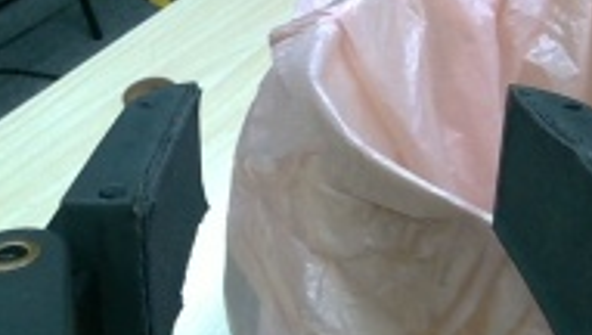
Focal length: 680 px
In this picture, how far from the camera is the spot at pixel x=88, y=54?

64.9 inches

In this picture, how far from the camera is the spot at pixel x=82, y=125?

22.3 inches

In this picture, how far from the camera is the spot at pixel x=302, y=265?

5.9 inches

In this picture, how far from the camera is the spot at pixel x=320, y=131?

5.4 inches

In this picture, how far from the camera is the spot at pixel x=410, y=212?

4.2 inches

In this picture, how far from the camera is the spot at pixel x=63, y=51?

65.4 inches

